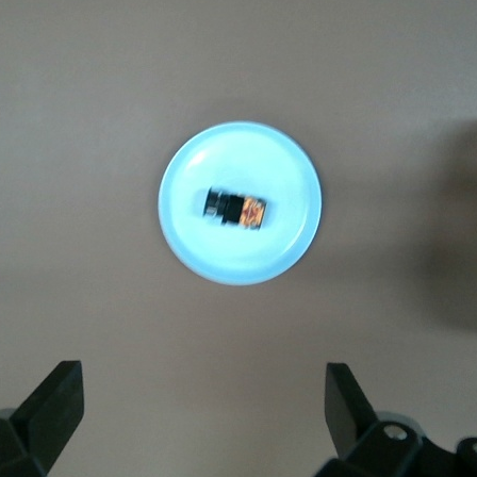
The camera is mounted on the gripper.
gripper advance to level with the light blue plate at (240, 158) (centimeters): 31.9
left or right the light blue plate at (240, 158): right
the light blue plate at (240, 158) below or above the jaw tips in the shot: above
